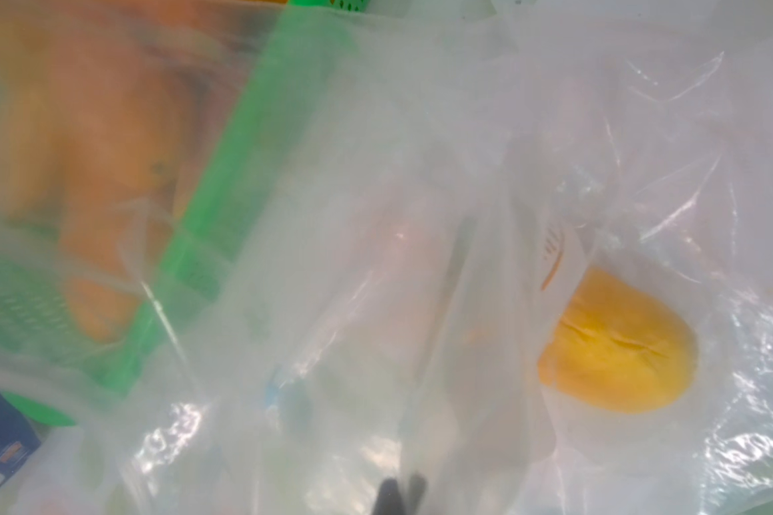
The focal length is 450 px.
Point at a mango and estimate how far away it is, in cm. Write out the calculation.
Pixel: (618, 352)
Opposite edges: (594, 406), (655, 297)
Apparent size = sqrt((655 - 594)^2 + (406 - 297)^2) = 125 px
Real size ≈ 6.0 cm
Depth = focal length * real size / apparent size = 450 * 6.0 / 125 = 21.6 cm
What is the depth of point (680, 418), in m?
0.233
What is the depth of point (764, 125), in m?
0.236
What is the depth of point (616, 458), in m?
0.241
